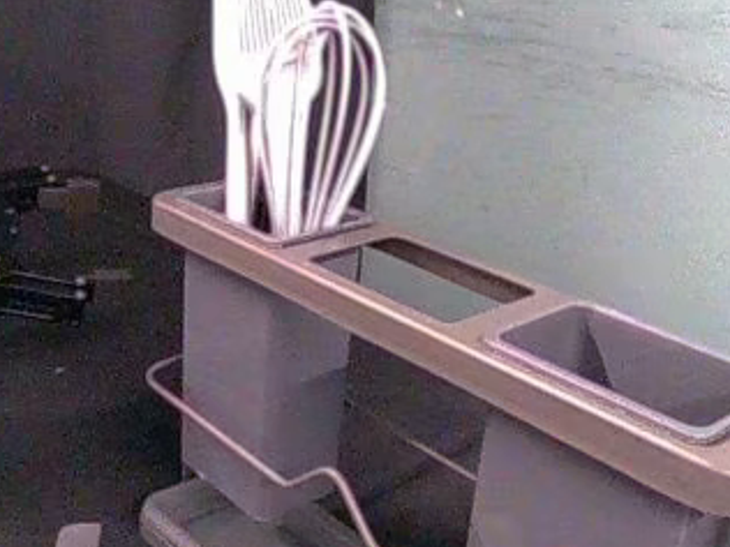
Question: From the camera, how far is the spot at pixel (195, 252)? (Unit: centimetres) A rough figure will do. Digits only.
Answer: 35

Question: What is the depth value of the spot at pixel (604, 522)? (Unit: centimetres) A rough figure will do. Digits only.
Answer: 25

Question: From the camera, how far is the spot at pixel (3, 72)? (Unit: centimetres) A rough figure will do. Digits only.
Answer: 83

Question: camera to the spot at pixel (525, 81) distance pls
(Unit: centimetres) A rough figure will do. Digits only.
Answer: 88

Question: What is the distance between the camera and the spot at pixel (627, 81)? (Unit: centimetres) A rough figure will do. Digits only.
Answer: 82

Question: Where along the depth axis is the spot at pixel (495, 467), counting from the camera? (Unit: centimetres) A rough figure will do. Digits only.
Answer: 27

